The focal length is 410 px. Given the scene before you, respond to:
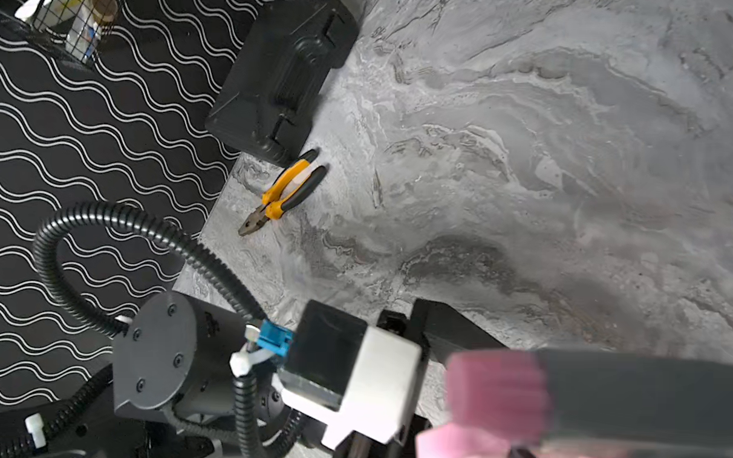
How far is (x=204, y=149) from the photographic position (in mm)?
702

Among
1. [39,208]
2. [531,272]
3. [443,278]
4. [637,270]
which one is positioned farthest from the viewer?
[39,208]

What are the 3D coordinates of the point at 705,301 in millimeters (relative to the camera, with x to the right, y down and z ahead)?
(250, 52, 344)

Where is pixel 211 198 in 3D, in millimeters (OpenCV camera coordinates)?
(-301, -54, 746)

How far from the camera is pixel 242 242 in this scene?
622 millimetres

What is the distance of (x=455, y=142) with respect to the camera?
1.620 feet

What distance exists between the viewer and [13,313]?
536 mm

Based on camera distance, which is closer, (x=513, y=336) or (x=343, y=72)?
(x=513, y=336)

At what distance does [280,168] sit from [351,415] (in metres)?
0.525

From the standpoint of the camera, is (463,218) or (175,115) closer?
(463,218)

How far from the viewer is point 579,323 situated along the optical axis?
1.233ft

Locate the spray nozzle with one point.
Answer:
(495, 389)

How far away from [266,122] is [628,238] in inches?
17.54

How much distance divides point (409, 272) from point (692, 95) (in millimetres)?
283

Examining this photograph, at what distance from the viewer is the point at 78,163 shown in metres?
0.554

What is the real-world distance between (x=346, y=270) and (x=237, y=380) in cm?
33.8

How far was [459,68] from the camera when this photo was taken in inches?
20.65

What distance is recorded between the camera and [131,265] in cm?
65.8
